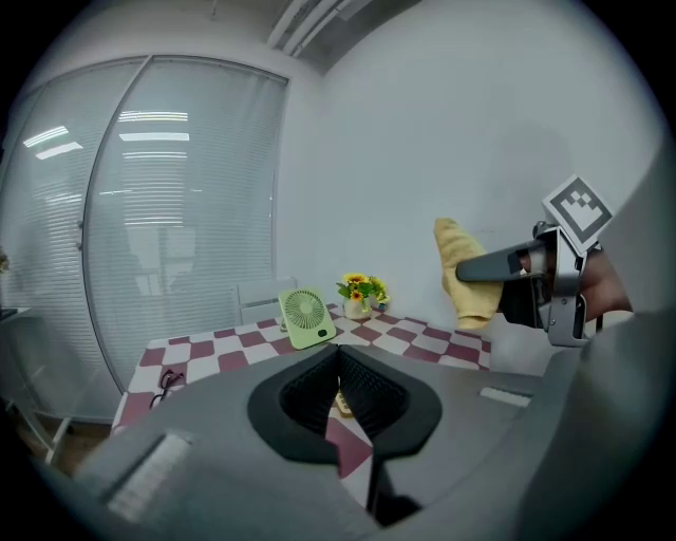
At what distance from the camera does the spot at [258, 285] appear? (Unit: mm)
797 mm
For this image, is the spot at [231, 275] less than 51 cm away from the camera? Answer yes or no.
no
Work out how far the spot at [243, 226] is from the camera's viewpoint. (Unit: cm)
77.6 cm
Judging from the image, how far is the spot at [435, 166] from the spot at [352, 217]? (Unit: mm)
424 mm
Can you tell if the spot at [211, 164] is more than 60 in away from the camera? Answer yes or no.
no
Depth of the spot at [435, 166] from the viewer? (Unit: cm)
44.1 cm
